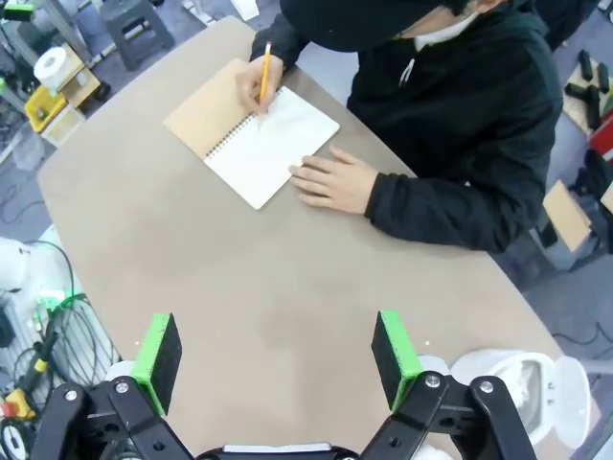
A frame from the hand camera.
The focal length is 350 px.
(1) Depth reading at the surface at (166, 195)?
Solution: 23.2 inches
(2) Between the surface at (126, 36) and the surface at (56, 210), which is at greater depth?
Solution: the surface at (126, 36)
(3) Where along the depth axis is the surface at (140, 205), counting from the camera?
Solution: 23.2 inches
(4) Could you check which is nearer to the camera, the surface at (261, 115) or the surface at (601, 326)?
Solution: the surface at (261, 115)
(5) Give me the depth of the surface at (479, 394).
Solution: 3.4 inches
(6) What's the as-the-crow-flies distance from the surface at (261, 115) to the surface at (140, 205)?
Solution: 10.8 inches
